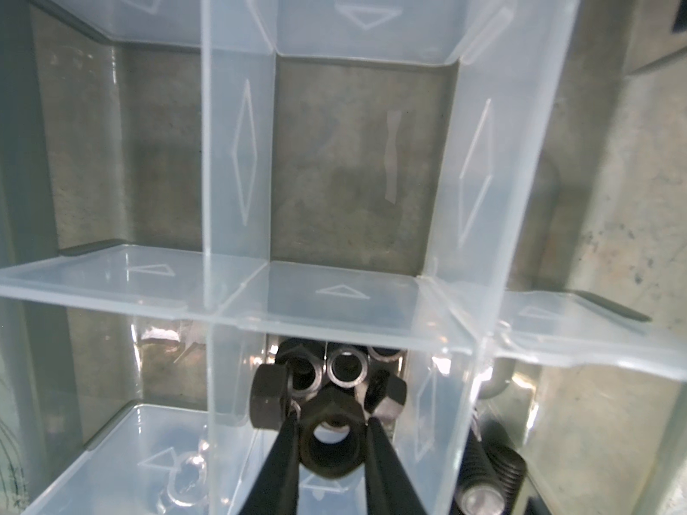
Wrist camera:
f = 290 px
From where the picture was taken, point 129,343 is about 12.7 centimetres away.
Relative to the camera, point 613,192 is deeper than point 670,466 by 3.2 centimetres.
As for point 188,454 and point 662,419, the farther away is point 662,419.
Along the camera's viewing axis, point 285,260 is 12.1 centimetres out.
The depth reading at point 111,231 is 11.4 centimetres.
